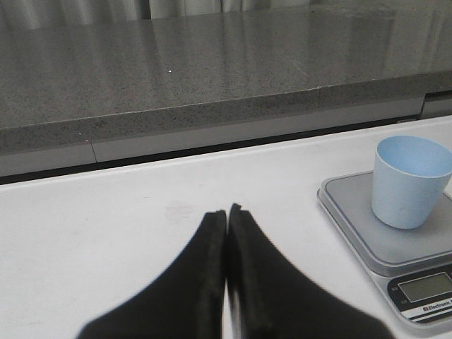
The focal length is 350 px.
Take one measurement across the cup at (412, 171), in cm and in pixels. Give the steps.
True size ≈ 10.0 cm
Endpoints: (409, 228), (414, 136)
Apparent size = √((414 − 409)² + (228 − 136)²) = 92 px
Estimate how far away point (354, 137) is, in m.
0.614
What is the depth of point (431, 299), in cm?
33.0
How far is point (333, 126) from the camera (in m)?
0.631
